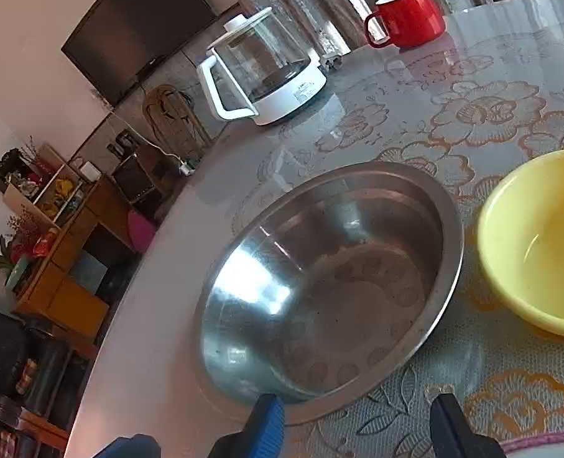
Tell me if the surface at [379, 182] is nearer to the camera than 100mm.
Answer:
no
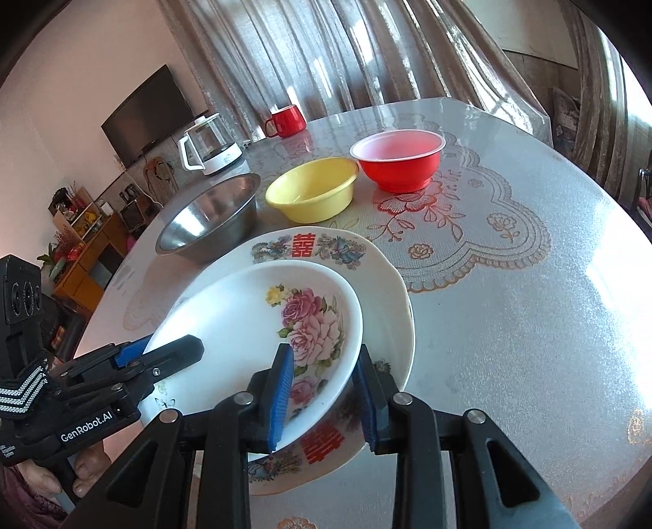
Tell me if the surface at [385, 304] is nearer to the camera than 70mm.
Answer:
no
